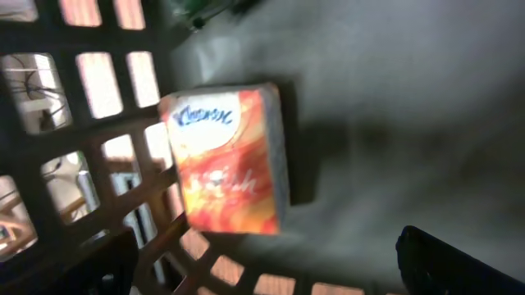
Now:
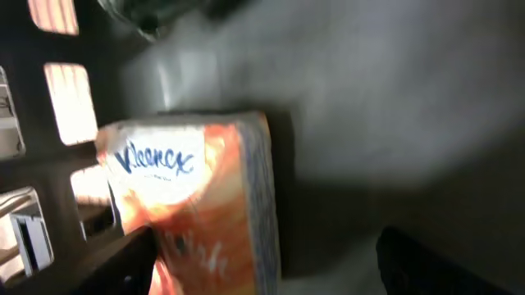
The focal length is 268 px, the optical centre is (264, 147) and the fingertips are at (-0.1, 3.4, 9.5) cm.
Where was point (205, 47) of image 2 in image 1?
[231, 35]
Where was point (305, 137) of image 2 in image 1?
[305, 97]
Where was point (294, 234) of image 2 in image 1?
[299, 170]
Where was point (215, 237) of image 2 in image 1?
[245, 166]
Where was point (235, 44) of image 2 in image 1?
[253, 32]
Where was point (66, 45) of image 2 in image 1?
[138, 38]
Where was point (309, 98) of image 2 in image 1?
[306, 71]
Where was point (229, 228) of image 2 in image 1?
[254, 160]
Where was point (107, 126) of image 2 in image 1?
[167, 96]
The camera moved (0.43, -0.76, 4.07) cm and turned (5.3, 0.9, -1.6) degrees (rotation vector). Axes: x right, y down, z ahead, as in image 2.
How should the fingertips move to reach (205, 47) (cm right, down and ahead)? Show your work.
Same point in image 1: (231, 35)
Lens distortion: small
With the camera's turn undone = (231, 35) rotated by (-5.3, -0.9, 1.6) degrees = (231, 62)
Parallax in x = 231 - 205 = 26 px
Pixels from centre = 231 - 264 = -33 px
Depth = (focal length * move right - pixels from centre * move ahead) / parallax = (268 * 0.43 - (-33) * 4.07) / 26 = (115.24 - (-134.31)) / 26 = 249.55 / 26 = 9.6 cm
Right of the camera = (x - centre x) * depth / focal length = (205 - 264) * 9.6 / 268 = -2.1 cm
Down from the camera = (y - centre y) * depth / focal length = (47 - 147) * 9.6 / 268 = -3.6 cm
From the fingertips = (right, down, depth) - fingertips = (-2.1, -3.6, 9.6) - (-0.1, 3.4, 9.5) = (-2.0, -7.0, 0.1) cm
Between the fingers? no
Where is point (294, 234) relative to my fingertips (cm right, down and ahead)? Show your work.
Same point in image 1: (299, 170)
Lens distortion: small
With the camera's turn undone = (299, 170) rotated by (-5.3, -0.9, 1.6) degrees = (294, 196)
Parallax in y = 196 - 234 = -38 px
Pixels from centre = 196 - 147 = 49 px
Depth = (focal length * move down - pixels from centre * move ahead) / parallax = (268 * (-0.76) - 49 * 4.07) / (-38) = (-203.68 - 199.43) / (-38) = -403.11 / (-38) = 10.6 cm
Right of the camera = (x - centre x) * depth / focal length = (294 - 264) * 10.6 / 268 = 1.2 cm
Down from the camera = (y - centre y) * depth / focal length = (234 - 147) * 10.6 / 268 = 3.4 cm
From the fingertips = (right, down, depth) - fingertips = (1.2, 3.4, 10.6) - (-0.1, 3.4, 9.5) = (1.3, 0.0, 1.1) cm
Between the fingers? maybe
